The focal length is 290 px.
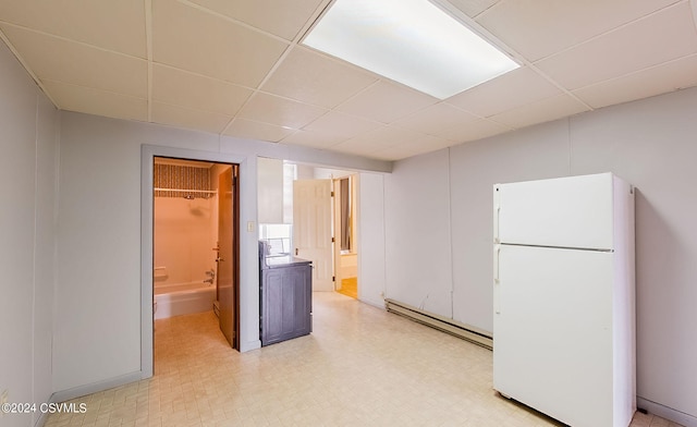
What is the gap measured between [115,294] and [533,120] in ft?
13.4

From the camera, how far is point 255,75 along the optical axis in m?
1.87

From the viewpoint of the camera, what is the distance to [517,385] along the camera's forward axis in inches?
89.2

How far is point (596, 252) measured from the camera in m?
1.92

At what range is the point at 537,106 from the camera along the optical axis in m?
2.43

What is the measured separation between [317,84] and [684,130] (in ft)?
8.68

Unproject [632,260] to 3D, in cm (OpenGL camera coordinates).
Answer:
(216, -36, -224)

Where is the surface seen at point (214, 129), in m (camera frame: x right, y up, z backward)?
(-1.34, 0.84, -2.93)

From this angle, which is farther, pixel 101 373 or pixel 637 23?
pixel 101 373

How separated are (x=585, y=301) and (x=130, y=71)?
326 centimetres

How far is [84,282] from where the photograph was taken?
8.05 feet

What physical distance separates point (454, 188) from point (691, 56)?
2.19m

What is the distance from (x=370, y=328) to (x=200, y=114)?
315cm

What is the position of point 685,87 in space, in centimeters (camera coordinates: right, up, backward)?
(240, 90, -210)

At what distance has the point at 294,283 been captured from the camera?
3.62 metres

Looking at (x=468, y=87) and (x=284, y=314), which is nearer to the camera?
(x=468, y=87)

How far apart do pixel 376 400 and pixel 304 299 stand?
63.0 inches

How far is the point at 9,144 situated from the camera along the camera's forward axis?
1.58 meters

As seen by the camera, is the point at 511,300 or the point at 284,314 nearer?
the point at 511,300

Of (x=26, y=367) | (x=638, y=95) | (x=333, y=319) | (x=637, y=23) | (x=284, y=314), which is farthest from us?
(x=333, y=319)

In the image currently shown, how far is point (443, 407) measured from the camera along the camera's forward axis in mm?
2244

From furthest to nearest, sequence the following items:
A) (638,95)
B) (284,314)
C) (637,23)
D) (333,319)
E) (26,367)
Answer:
(333,319) > (284,314) > (638,95) > (26,367) > (637,23)

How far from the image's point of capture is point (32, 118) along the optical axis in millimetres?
1872
